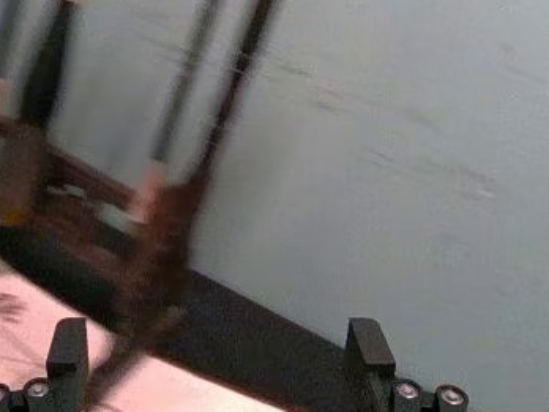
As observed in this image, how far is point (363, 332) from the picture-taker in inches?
6.58

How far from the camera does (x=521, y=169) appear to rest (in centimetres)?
41.4

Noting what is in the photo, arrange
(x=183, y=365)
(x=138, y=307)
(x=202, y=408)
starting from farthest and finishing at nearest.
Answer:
1. (x=183, y=365)
2. (x=202, y=408)
3. (x=138, y=307)

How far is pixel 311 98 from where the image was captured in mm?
436

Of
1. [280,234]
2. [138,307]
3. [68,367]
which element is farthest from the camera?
[280,234]

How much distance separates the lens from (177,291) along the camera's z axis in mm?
396

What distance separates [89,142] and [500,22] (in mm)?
319

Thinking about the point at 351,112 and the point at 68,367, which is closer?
the point at 68,367

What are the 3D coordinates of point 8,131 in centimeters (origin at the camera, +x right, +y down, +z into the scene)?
(-15.0, -4.1, 33.3)

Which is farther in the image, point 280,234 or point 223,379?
point 280,234

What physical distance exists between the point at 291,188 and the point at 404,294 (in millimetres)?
108

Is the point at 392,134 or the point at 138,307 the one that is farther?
the point at 392,134

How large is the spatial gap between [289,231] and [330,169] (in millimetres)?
57

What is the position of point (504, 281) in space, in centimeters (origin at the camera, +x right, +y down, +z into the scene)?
(14.9, 4.8, 43.9)

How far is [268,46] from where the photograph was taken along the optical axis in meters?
0.43

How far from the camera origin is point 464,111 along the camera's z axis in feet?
1.35

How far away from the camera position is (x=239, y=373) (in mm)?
416

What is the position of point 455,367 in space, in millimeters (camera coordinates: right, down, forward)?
(123, 110, 466)

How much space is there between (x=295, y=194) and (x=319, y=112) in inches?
2.50

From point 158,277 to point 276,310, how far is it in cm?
17.2

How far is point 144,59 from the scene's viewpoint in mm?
467

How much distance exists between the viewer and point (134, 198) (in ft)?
1.14

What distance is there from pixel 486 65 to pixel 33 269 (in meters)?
0.33
